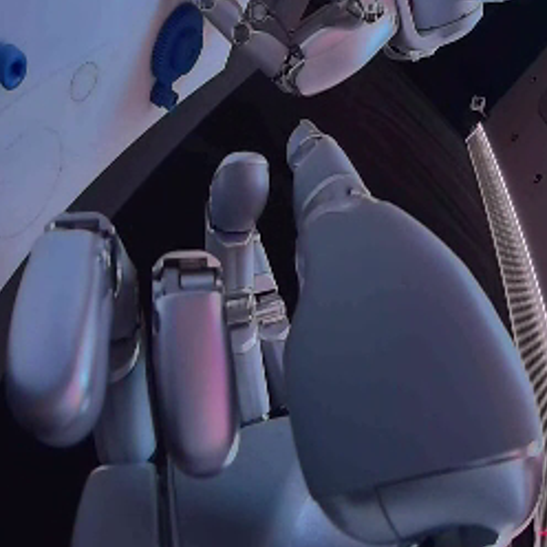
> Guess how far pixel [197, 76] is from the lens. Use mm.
322 mm.
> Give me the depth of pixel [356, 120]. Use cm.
Close to 142.5 cm.
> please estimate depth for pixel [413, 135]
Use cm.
176.4 cm.
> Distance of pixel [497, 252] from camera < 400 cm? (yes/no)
Yes.
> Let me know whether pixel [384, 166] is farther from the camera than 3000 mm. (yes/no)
No.
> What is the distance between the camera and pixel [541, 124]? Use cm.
The depth is 172.9 cm.
